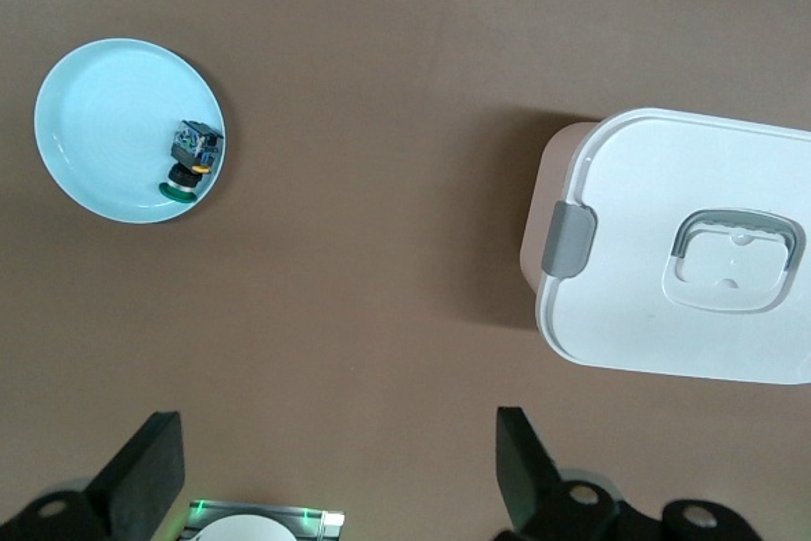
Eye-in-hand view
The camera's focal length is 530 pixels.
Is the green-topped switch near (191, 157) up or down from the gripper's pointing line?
In gripper coordinates, pointing straight at the green-topped switch near (191, 157) requires the gripper to move up.

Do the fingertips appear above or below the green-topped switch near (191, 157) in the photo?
In the photo, the fingertips are below the green-topped switch near (191, 157).

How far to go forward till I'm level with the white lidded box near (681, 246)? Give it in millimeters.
To be level with the white lidded box near (681, 246), the gripper must still advance 303 mm.

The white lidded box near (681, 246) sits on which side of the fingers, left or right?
Measured against the claw, the white lidded box near (681, 246) lies right.

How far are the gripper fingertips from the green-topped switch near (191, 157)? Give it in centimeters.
The green-topped switch near (191, 157) lies roughly 41.7 cm from the fingertips.

